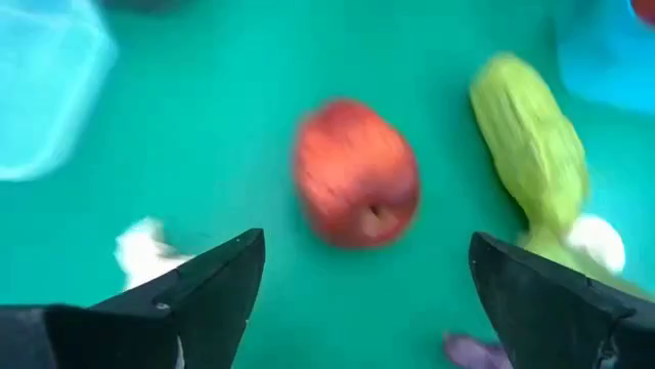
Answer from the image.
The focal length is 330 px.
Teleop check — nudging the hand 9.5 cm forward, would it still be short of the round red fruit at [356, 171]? no
